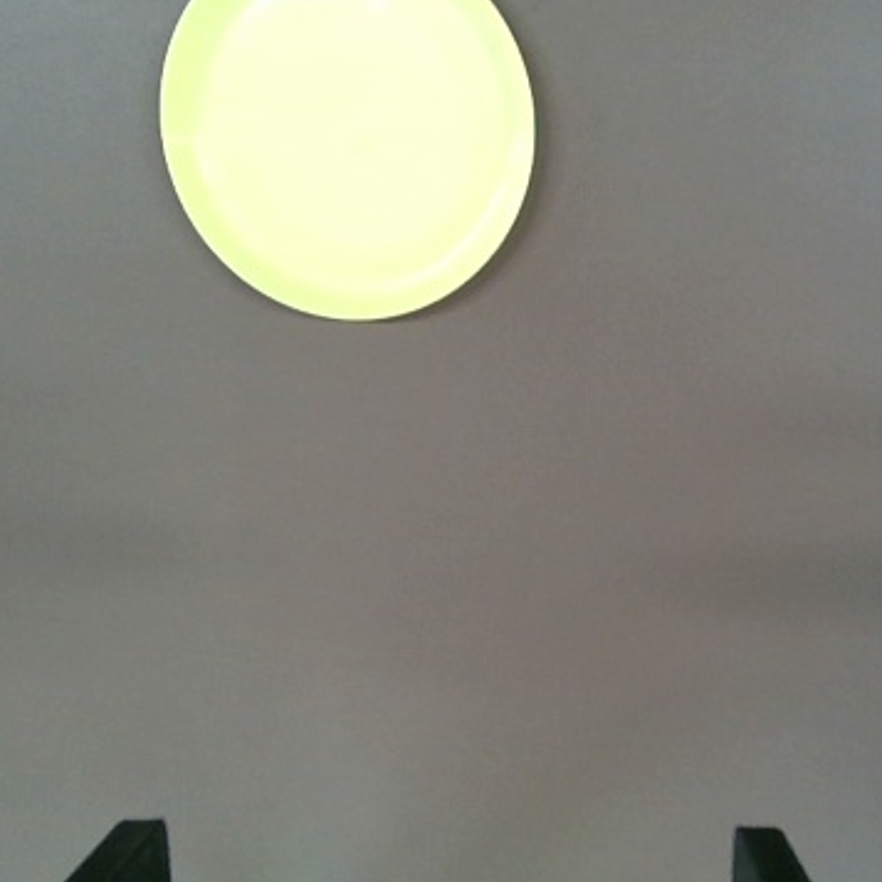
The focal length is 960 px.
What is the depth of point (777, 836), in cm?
14.2
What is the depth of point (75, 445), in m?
0.55
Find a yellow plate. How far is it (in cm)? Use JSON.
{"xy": [347, 85], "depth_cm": 47.7}
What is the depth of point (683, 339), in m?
0.52
